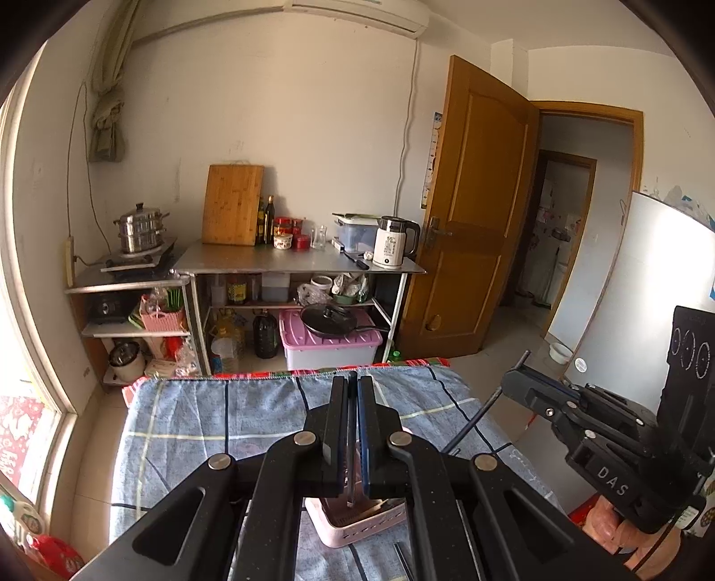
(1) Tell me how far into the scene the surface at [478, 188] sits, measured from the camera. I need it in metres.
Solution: 1.33 metres
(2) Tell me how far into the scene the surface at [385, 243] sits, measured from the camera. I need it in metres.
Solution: 1.25 metres
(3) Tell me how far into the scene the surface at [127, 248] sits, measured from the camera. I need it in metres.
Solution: 0.94 metres
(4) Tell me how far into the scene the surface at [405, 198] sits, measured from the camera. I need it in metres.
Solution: 1.62 metres
